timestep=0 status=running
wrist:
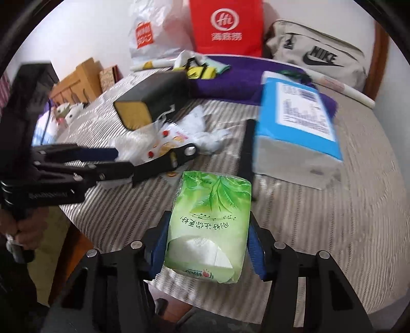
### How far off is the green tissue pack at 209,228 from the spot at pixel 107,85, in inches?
approx. 41.0 inches

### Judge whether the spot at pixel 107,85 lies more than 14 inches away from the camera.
yep

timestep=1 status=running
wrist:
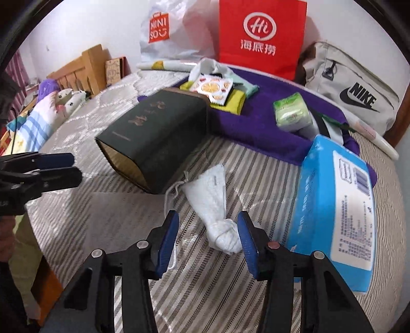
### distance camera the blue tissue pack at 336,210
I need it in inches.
approx. 3.6 inches

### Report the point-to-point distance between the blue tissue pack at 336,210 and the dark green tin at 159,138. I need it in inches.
approx. 6.3 inches

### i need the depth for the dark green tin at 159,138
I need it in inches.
approx. 5.2 inches

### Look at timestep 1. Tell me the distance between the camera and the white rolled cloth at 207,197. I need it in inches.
approx. 6.0 inches

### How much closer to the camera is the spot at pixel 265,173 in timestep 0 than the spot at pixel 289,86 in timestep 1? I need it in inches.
4.4 inches

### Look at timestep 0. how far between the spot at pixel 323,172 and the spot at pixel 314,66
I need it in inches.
approx. 16.1 inches

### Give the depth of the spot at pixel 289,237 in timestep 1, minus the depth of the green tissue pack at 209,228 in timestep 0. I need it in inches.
1.6 inches

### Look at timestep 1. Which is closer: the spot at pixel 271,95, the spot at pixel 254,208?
the spot at pixel 254,208

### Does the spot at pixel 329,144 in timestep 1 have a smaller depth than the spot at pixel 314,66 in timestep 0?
yep

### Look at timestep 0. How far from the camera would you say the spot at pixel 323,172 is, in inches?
approx. 5.0 inches

